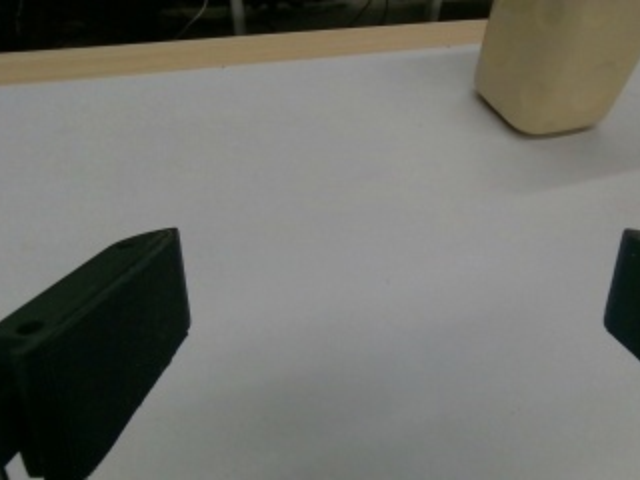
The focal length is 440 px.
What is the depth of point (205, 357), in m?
0.180
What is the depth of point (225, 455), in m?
0.156
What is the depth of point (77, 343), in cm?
6.1
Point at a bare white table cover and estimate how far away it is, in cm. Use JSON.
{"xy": [345, 201], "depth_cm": 24.8}
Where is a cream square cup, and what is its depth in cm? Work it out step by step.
Position in the image: (557, 61)
Opposite edges: (477, 68), (633, 68)
Span in the image = 633 - 477 = 156 px
True span ≈ 10.1 cm
Distance = focal length * true span / span in the image = 440 * 10.1 / 156 = 28.5 cm
